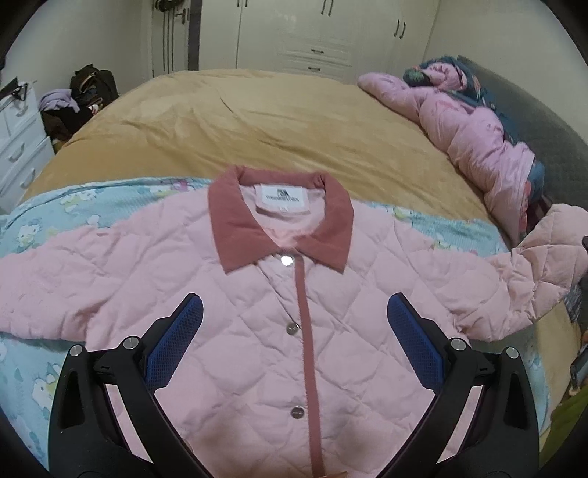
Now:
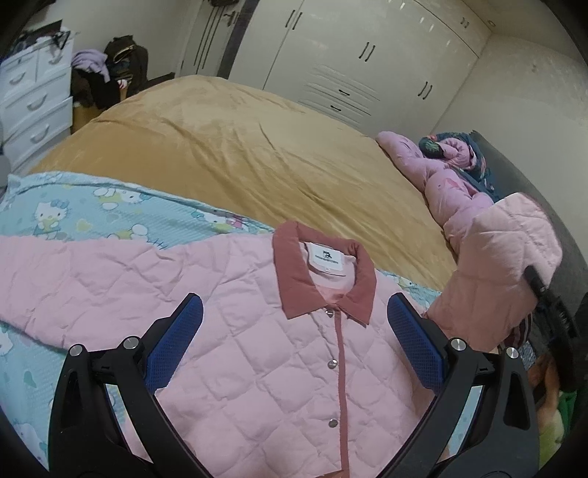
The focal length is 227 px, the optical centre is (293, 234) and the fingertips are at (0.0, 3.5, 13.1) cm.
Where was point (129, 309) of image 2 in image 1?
[71, 288]
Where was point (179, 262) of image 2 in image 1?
[114, 235]
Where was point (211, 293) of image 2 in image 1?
[140, 258]
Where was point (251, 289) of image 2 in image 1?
[182, 246]
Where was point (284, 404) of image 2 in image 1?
[223, 384]
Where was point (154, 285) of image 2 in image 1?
[91, 262]
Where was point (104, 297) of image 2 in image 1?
[55, 283]
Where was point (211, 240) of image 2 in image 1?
[148, 207]
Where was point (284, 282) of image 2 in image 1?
[219, 230]
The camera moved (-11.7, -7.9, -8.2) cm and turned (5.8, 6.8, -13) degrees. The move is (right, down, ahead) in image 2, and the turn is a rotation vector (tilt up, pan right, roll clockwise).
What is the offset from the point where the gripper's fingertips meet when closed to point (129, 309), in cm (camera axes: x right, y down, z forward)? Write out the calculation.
In image 1: (71, 288)
Lens distortion: too large to triangulate
Depth ≈ 22.0 cm
Right of the camera ≈ -20.8 cm
Down from the camera ≈ 9.6 cm
From the fingertips = (right, down, depth) − fingertips = (-20.8, 9.6, 22.0) − (0.0, 3.5, 13.1) = (-20.8, 6.1, 8.9) cm
Would the fingertips close on that exact spot? no
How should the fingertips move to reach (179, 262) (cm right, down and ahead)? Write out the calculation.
In image 1: (114, 235)
Lens distortion: too large to triangulate
Depth ≈ 30.5 cm
Right of the camera ≈ -17.0 cm
Down from the camera ≈ 4.2 cm
From the fingertips = (right, down, depth) − fingertips = (-17.0, 4.2, 30.5) − (0.0, 3.5, 13.1) = (-17.0, 0.7, 17.4) cm
Would the fingertips close on that exact spot? no
